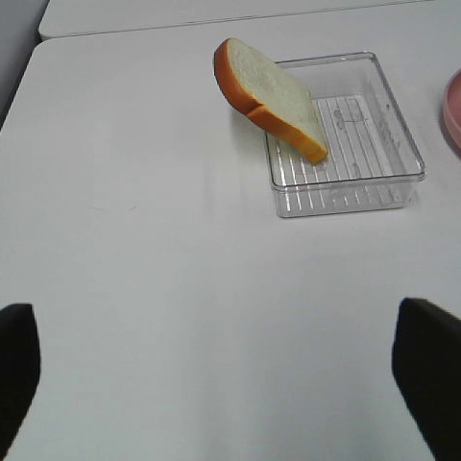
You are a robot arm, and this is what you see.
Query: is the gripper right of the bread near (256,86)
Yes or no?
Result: no
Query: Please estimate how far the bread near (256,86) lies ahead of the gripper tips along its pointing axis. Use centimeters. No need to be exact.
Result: roughly 35 centimeters
